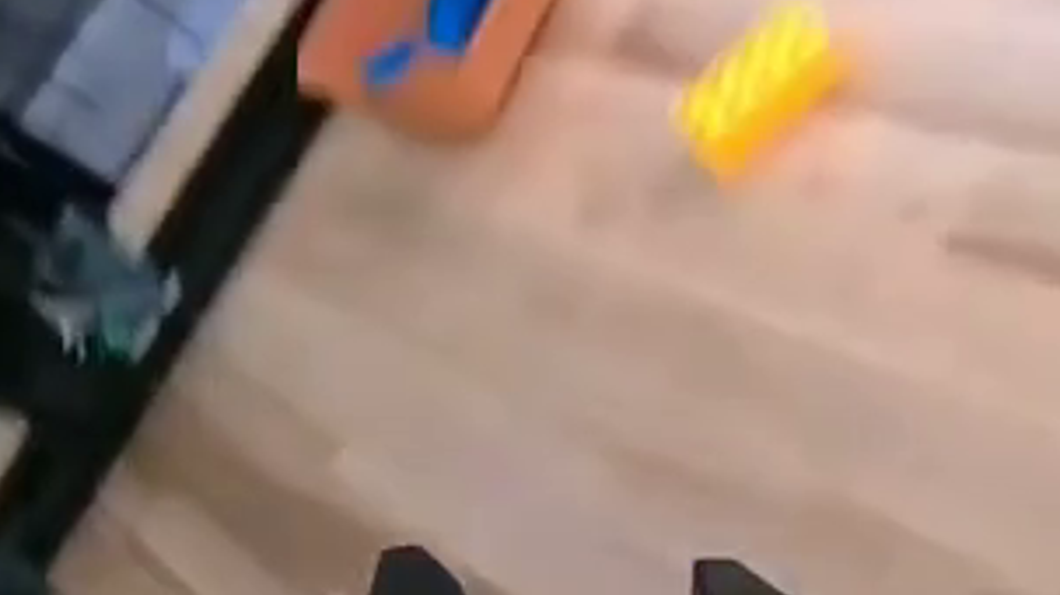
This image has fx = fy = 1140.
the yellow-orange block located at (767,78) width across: 3.6 cm
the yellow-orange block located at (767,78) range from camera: 43.3 cm
